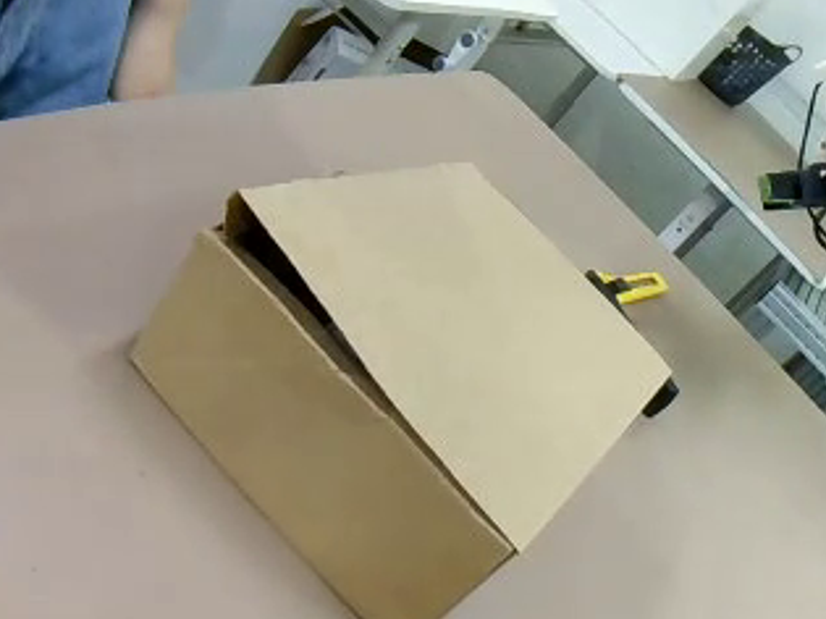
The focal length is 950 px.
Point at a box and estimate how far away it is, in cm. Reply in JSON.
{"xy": [392, 360], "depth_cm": 38.4}
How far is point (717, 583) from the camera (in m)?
0.621
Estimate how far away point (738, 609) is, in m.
0.615
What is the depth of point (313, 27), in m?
2.264
